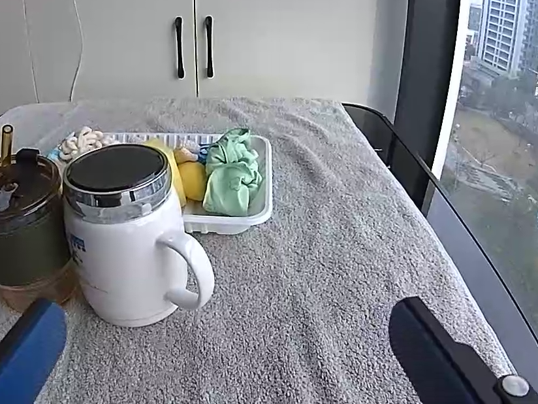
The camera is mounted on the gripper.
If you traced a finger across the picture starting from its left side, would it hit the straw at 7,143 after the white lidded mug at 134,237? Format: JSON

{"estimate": "no"}

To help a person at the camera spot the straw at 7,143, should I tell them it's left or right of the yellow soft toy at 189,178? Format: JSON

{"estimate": "left"}

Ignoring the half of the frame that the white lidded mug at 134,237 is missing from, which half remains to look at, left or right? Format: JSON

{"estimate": "left"}

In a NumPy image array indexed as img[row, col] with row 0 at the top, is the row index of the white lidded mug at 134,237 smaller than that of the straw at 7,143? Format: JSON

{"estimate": "no"}

